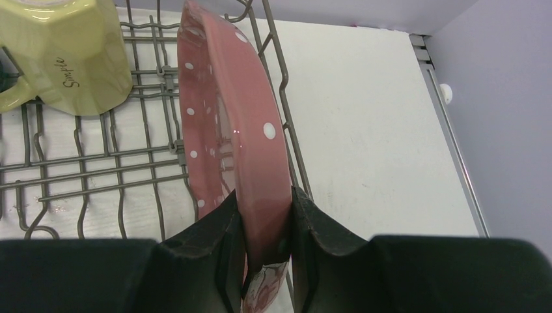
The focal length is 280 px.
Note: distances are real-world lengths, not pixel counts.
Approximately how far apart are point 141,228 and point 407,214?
32.1 cm

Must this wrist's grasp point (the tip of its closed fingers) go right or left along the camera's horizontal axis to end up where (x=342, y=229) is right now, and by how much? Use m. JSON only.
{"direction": "right", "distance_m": 0.025}

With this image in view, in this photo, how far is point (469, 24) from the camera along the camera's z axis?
468 millimetres

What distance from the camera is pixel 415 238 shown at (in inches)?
1.34

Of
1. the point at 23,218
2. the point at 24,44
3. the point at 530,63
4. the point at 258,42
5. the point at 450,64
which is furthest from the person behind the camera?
the point at 450,64

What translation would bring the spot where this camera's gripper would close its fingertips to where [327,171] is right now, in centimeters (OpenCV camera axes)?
(6.9, 0.1, 19.8)

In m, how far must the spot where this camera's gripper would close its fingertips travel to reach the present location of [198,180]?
0.132

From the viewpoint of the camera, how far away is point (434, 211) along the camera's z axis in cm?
39.3

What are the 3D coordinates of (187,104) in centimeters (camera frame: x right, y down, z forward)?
(-7.3, -4.3, 23.6)

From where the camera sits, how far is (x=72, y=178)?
247 millimetres

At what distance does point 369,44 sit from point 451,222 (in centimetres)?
29.1

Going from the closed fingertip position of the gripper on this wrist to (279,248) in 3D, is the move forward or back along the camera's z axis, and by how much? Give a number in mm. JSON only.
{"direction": "back", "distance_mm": 37}

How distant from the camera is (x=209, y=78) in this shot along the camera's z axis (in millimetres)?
215

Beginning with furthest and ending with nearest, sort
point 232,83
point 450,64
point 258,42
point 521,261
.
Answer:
point 450,64, point 258,42, point 232,83, point 521,261

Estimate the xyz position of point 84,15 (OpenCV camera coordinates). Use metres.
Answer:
(-0.127, -0.094, 0.187)

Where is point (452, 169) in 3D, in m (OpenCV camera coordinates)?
(0.273, 0.020, 0.430)

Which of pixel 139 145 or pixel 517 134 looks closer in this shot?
pixel 139 145

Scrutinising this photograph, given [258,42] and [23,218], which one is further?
[258,42]

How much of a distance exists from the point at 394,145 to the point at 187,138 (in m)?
0.288

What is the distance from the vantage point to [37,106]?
250 millimetres

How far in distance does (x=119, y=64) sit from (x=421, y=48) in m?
0.510

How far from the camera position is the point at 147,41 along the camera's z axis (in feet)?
0.996

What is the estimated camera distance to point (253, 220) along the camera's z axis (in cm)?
10.5

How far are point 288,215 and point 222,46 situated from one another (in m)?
0.073

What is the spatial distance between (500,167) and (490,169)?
16mm

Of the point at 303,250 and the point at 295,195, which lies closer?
the point at 303,250

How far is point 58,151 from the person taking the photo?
0.816 ft
